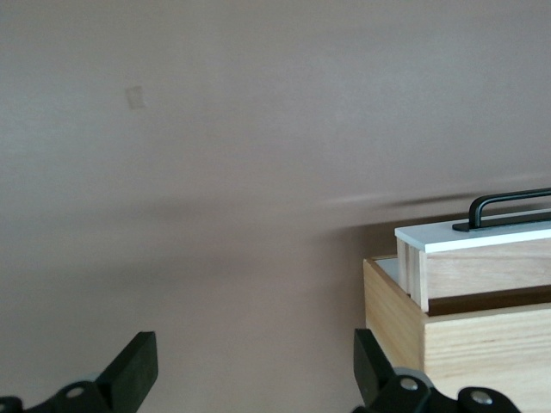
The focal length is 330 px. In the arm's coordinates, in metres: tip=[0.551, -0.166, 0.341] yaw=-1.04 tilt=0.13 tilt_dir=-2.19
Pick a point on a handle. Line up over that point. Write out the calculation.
Handle: pixel (475, 224)
Going straight down, the gripper lands at: (258, 204)
Offset right in the image ≈ 0.239 m
Offset up in the image ≈ 0.001 m
Image right, in the arm's axes = (cos(yaw), sin(yaw)) = (cos(-1.04), sin(-1.04)) = (0.506, -0.862)
Image up, in the arm's axes = (-sin(yaw), cos(yaw)) = (0.862, 0.506)
Move = offset right × image right + offset up × image up = 0.239 × (0.506, -0.862) + 0.001 × (0.862, 0.506) = (0.122, -0.206) m
Goal = tip + move = (0.551, -0.166) + (0.122, -0.206) = (0.673, -0.372) m
Length of the move = √(0.122² + (-0.206)²) = 0.239 m
Lined up already (within 0.02 m)? 0.239 ≥ 0.02, so no
